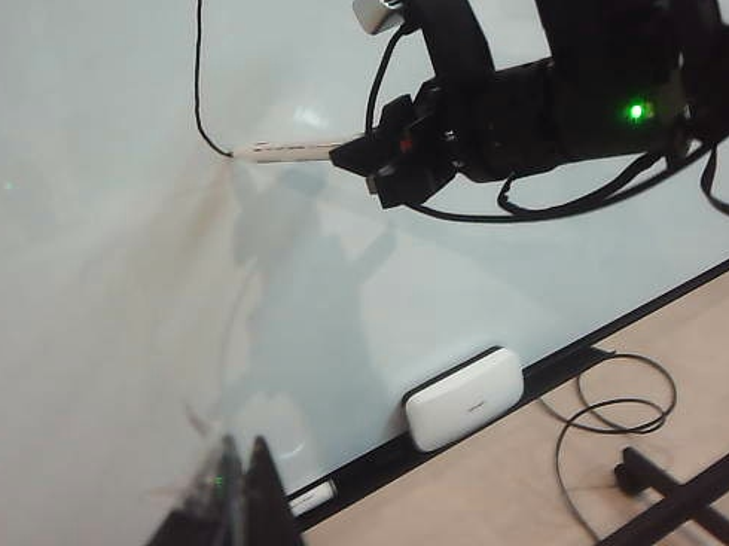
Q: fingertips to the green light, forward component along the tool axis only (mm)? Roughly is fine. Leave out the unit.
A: 212
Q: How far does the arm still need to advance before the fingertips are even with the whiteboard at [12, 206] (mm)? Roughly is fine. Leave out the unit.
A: 339
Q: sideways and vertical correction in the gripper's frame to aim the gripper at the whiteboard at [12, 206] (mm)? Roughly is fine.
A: left 197, down 157
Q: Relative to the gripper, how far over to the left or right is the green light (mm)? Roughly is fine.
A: right 150
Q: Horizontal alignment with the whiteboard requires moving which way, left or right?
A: left
